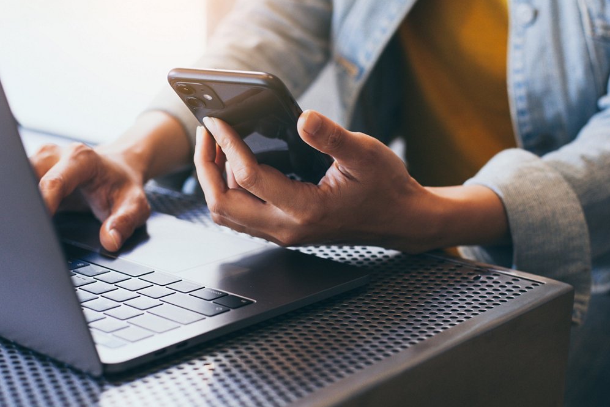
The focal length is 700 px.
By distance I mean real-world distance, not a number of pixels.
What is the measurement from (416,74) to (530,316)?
25.1 inches

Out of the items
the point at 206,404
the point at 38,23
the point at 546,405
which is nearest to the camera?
the point at 206,404

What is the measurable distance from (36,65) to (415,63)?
146 cm

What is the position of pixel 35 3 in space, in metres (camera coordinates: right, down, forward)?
(-0.77, -0.57, 2.00)

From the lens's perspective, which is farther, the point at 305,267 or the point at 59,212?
the point at 59,212

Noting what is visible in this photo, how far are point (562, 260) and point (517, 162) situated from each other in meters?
0.10

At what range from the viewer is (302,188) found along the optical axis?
0.53 meters

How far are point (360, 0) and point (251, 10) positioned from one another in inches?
6.5

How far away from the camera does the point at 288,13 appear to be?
1.06 metres

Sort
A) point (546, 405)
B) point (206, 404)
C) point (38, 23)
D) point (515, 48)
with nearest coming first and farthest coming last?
point (206, 404) < point (546, 405) < point (515, 48) < point (38, 23)

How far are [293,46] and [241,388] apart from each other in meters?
0.76

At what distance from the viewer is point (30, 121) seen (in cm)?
223

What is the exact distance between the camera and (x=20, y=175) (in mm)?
334

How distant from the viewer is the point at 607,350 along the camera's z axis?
80cm

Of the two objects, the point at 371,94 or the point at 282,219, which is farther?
the point at 371,94

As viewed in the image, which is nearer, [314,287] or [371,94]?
[314,287]

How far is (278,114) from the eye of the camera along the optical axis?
1.59 ft

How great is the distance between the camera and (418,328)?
444mm

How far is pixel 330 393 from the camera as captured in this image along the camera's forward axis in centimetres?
36

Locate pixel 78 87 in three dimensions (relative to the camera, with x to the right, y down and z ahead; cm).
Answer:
(-65, -33, 203)

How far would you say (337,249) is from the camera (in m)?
0.61

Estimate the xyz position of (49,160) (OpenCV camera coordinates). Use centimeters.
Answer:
(-25, -4, 67)

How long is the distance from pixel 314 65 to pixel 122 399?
80cm
